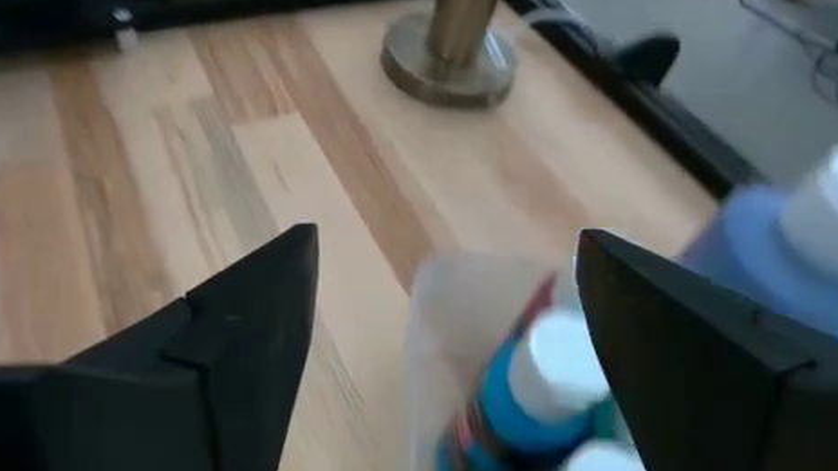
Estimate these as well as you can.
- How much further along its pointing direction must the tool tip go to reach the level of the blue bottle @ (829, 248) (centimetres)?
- about 3.6 centimetres
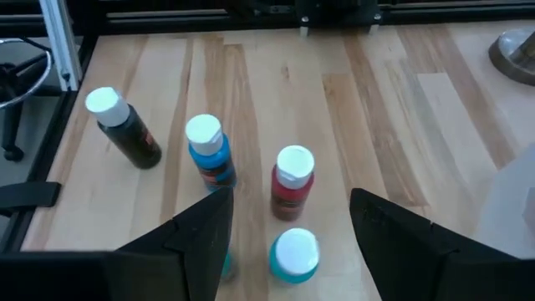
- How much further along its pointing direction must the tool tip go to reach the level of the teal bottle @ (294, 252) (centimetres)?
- about 3.7 centimetres
